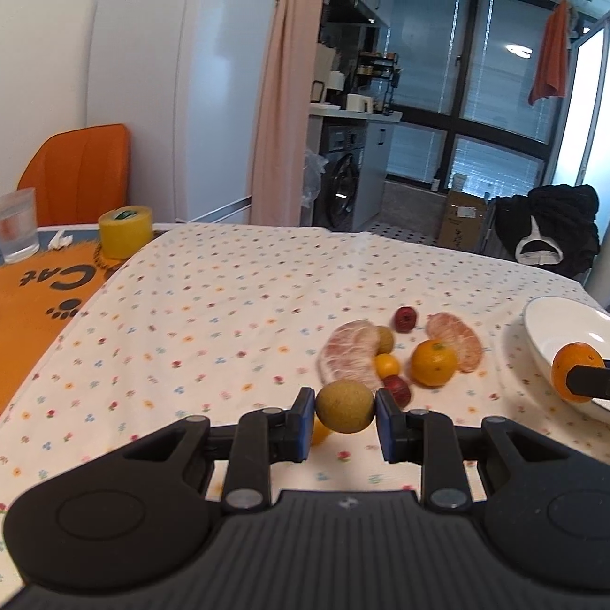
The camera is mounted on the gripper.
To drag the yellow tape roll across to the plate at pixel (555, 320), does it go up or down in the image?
Down.
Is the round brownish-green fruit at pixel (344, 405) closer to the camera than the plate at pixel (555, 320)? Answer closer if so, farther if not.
Closer.
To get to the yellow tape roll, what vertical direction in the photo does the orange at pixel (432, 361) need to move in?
Up.
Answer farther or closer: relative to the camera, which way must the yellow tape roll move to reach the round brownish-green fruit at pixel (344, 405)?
Closer.
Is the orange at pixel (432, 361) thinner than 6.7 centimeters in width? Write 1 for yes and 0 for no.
1
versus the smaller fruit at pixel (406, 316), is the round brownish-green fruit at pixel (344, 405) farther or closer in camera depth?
Closer.
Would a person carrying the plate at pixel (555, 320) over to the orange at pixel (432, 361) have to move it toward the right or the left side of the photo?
Left.
